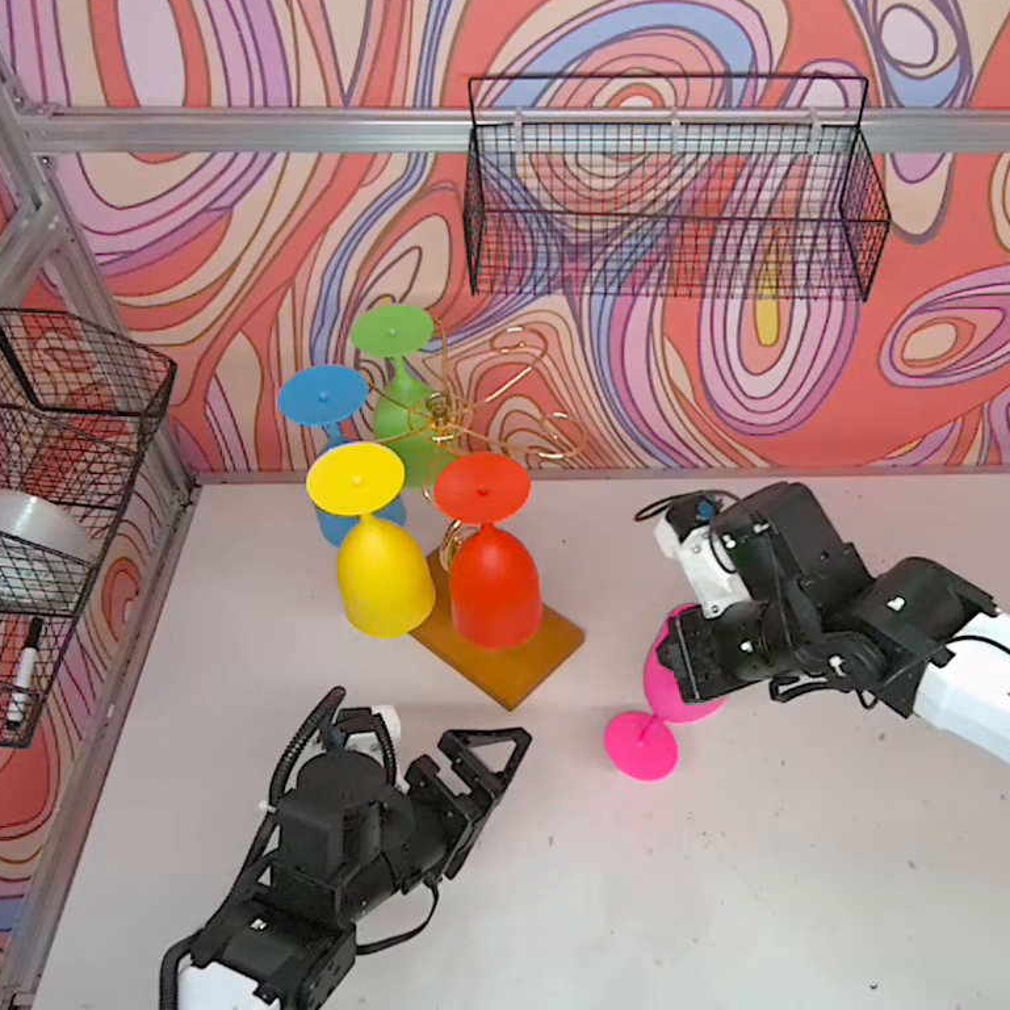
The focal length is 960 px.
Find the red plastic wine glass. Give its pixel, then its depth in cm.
(498, 596), 84.0 cm
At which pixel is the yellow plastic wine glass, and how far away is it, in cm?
(388, 589), 84.0 cm
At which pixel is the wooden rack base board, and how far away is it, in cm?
(512, 675), 102.6 cm
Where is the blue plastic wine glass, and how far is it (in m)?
(329, 397), 0.824 m
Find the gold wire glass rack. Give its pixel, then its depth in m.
(466, 386), 1.183 m
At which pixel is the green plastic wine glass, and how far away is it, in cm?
(405, 415), 84.1 cm
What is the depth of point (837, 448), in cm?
126.1
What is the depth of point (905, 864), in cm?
90.9
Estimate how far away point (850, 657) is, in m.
0.55
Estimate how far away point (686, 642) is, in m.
0.68
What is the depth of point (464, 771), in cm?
71.8
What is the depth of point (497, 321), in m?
1.11
